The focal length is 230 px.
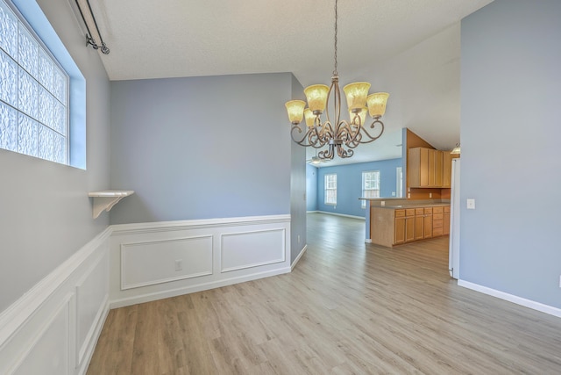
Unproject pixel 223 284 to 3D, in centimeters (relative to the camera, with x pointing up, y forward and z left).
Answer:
(-121, 288, 70)

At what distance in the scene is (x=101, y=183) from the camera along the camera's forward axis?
2098mm

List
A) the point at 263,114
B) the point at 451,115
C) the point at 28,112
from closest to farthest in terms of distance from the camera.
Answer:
the point at 28,112 < the point at 263,114 < the point at 451,115

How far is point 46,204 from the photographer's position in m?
1.09

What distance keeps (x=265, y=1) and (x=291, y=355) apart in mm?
2761

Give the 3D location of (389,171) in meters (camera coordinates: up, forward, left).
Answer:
(0.56, 8.21, -3.86)

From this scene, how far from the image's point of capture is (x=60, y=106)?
1.52m

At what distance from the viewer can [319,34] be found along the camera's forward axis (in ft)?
7.81

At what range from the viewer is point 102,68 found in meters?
2.15

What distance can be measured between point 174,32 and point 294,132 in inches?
77.6

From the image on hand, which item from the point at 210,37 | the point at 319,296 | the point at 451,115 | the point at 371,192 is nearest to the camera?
the point at 210,37

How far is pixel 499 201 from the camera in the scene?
247cm

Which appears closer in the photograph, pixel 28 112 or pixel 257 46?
pixel 28 112

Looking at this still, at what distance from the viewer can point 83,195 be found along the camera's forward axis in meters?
1.63

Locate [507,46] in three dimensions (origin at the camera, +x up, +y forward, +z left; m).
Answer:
(1.44, 2.37, -2.32)

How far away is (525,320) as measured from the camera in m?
2.05

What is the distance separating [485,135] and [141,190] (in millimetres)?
3816

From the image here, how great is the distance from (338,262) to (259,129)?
2455 mm

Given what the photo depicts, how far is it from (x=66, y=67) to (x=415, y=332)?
324 cm

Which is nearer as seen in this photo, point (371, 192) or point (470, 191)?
point (470, 191)

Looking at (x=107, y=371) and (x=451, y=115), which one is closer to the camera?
(x=107, y=371)

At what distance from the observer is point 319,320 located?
6.96 ft

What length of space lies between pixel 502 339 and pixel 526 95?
2.23 m
